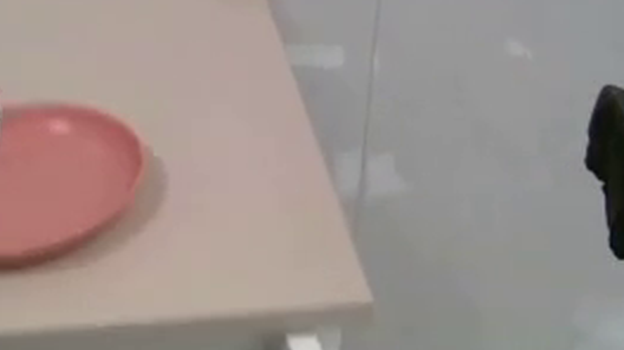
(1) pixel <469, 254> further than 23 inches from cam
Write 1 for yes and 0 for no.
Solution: 1
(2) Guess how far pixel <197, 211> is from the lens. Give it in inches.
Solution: approx. 19.3 inches
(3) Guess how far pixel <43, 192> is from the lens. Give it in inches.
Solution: approx. 19.9 inches
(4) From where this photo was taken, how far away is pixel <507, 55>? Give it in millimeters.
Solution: approx. 1048 millimeters
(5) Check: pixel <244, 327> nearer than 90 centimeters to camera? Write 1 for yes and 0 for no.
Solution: 1
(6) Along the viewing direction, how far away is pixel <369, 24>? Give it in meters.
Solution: approx. 0.985 meters
